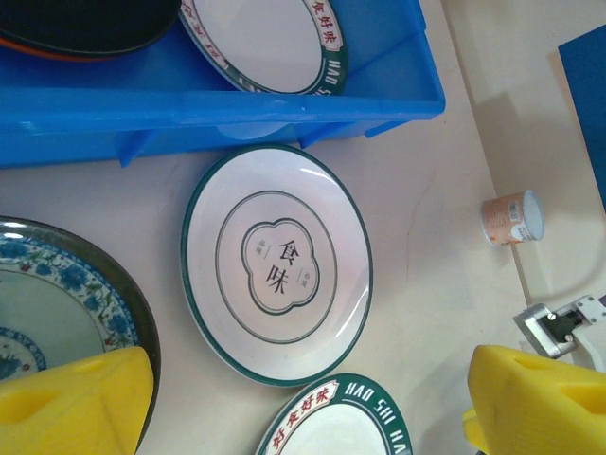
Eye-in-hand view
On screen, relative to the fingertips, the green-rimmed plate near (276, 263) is higher.
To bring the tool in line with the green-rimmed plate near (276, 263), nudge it left.
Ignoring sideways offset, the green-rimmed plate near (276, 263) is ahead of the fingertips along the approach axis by 17.7 centimetres.
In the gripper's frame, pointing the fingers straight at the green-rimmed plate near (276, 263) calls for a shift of 2.3 centimetres to the left and 7.7 centimetres down.
